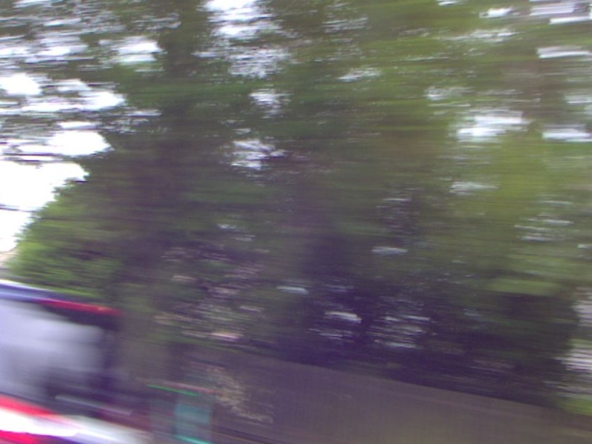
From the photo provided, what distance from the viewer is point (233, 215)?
5.85 m

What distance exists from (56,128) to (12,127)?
94cm

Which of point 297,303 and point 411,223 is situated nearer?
point 411,223

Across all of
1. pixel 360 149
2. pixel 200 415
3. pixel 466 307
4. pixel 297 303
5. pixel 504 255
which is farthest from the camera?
pixel 297 303

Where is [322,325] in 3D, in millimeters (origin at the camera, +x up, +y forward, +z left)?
(-1526, 11258, -391)

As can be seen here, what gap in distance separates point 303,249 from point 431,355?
11.2ft

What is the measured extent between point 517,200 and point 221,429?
458cm

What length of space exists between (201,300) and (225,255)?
1.20m

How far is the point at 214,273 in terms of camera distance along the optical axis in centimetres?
1164

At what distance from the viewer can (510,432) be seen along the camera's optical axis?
336 inches

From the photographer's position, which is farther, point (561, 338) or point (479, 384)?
point (479, 384)

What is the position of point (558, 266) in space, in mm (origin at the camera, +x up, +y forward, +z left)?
(-452, 7747, -2558)

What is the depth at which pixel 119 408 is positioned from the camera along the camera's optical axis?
4000 millimetres

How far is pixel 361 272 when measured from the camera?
8465mm

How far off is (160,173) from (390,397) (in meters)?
4.51

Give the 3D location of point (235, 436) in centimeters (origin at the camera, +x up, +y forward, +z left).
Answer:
(-277, 963, 81)

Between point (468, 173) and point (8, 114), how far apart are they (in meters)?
4.85

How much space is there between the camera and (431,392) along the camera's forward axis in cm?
1069

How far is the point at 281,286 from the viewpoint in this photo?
36.9 feet

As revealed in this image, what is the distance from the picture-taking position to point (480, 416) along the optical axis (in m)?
9.31

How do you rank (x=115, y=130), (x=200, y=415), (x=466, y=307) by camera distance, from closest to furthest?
(x=115, y=130), (x=466, y=307), (x=200, y=415)

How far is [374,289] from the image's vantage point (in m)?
9.22

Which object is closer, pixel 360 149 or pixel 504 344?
pixel 360 149
